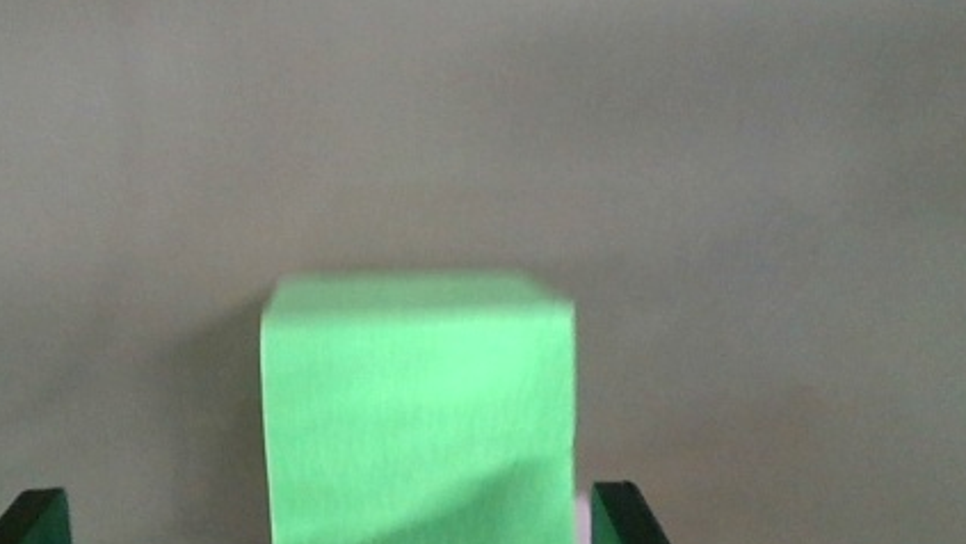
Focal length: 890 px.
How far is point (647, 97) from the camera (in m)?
0.225
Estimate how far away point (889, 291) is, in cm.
24.0
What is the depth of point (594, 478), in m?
0.237
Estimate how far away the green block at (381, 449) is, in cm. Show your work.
True size ≈ 5.7 cm
Edge pixels: (268, 452), (572, 444)
Apparent size = √((572 - 268)² + (452 - 444)²) = 304 px
Distance = focal length · true size / apparent size = 890 · 5.7 / 304 = 16.7 cm
